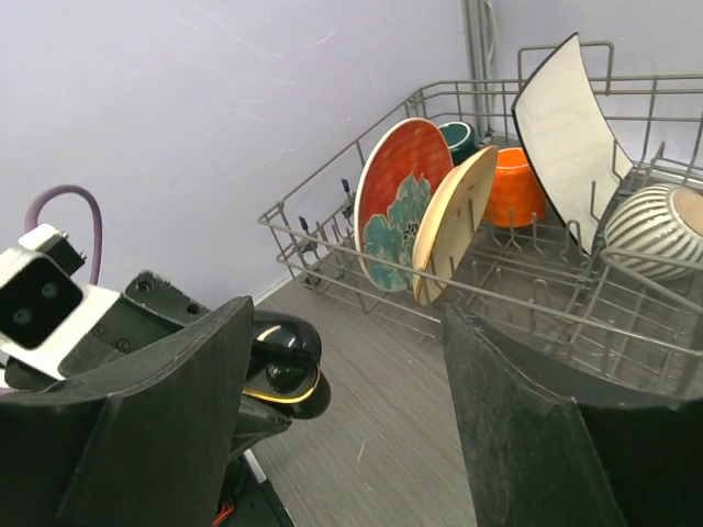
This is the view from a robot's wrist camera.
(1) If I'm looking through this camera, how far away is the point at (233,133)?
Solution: 63.3 centimetres
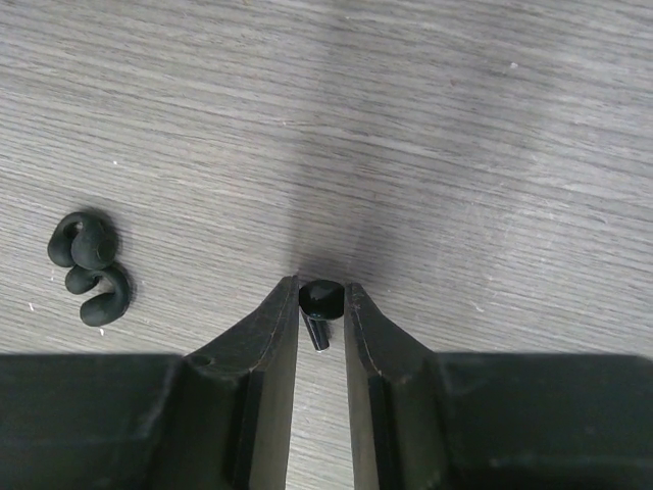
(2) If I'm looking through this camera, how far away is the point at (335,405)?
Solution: 17.1 centimetres
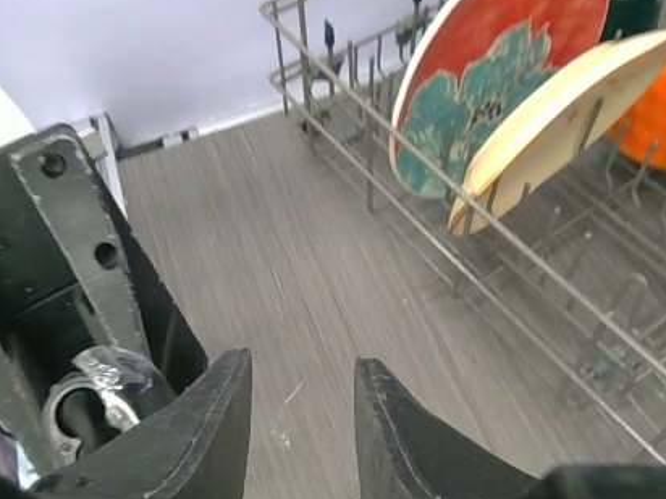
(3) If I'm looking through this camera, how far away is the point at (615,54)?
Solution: 38.7 centimetres
